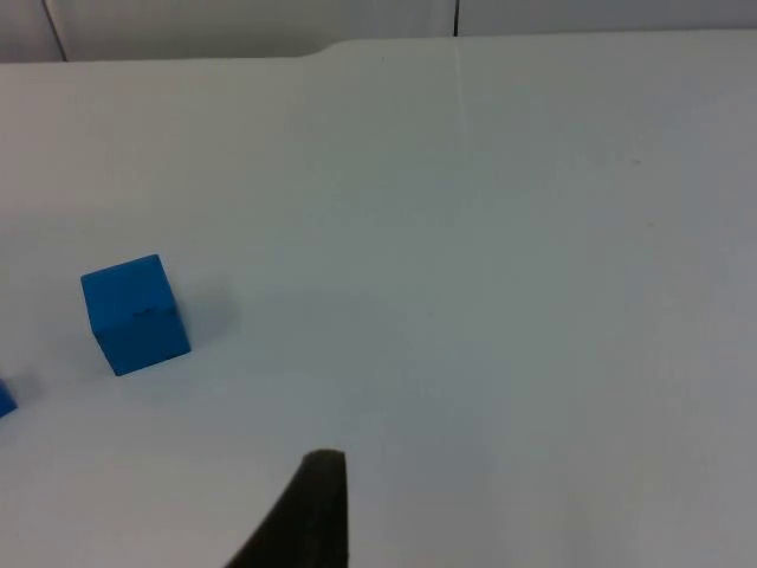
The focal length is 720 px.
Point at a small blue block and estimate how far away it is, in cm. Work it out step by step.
Pixel: (135, 320)
Edge pixels: (116, 265), (149, 364)
Apparent size = √((149 − 116)² + (364 − 265)²) = 104 px
True size ≈ 6.6 cm
Distance = focal length × true size / apparent size = 720 × 6.6 / 104 = 45.7 cm
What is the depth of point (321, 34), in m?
0.734
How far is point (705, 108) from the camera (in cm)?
64.6
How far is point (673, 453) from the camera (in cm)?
42.3
